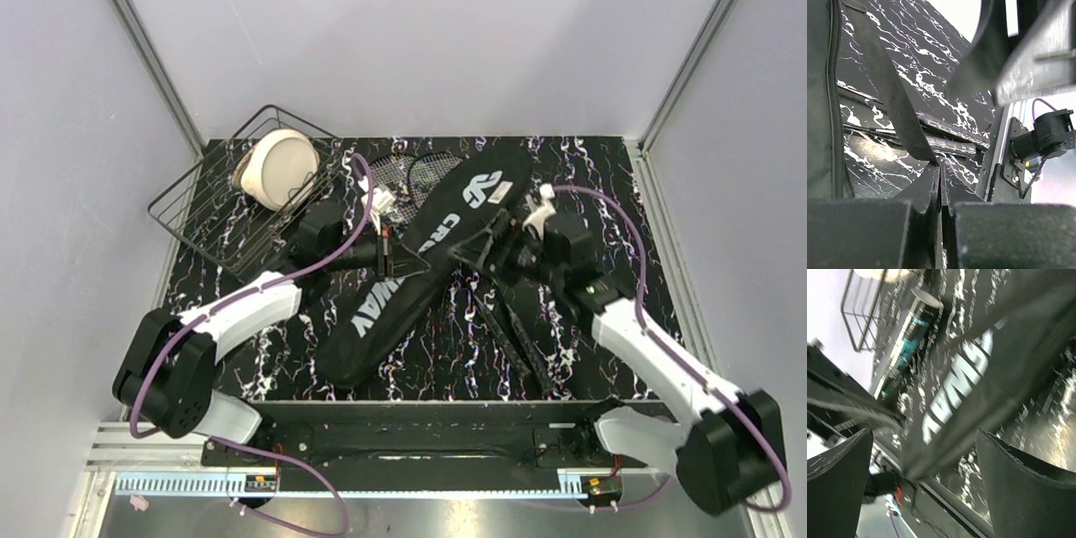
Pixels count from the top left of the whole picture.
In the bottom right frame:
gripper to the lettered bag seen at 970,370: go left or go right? right
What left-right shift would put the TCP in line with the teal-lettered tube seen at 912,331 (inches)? 1.2 left
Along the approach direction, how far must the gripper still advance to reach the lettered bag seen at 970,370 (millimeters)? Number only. 182
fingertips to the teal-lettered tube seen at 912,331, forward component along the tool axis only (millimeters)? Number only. 347
